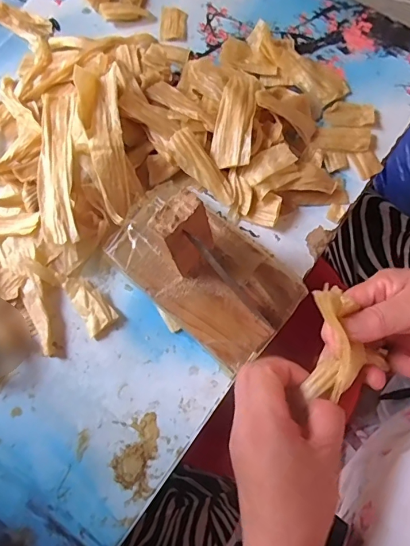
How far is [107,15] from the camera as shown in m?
0.43

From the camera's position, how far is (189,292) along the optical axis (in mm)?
335

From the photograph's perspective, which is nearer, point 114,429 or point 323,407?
point 323,407

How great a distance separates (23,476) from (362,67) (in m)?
0.47

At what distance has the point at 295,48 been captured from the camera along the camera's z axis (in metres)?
0.43

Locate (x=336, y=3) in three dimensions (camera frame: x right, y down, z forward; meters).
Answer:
(0.136, -0.280, 0.442)

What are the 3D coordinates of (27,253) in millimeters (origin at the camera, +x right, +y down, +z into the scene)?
(-148, -17, 356)

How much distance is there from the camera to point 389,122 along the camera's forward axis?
1.309ft

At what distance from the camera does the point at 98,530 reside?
30.5 centimetres

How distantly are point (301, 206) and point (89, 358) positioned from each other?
22.1cm

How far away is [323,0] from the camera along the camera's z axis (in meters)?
0.44

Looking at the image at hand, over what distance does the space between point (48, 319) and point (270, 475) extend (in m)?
0.21

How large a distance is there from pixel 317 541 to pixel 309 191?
0.26 m

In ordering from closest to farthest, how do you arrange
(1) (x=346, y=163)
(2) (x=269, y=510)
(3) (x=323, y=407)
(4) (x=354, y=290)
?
(2) (x=269, y=510) < (3) (x=323, y=407) < (4) (x=354, y=290) < (1) (x=346, y=163)

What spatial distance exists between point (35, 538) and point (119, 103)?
342mm

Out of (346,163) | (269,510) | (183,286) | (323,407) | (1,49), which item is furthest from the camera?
(1,49)

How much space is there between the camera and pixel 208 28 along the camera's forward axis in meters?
0.44

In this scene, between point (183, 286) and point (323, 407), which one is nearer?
point (323, 407)

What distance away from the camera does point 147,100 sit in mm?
384

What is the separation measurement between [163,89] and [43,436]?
1.013 feet

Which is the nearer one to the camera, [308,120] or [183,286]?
[183,286]

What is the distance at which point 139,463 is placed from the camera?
1.041 ft

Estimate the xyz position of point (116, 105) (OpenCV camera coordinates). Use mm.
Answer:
(-75, -143, 363)
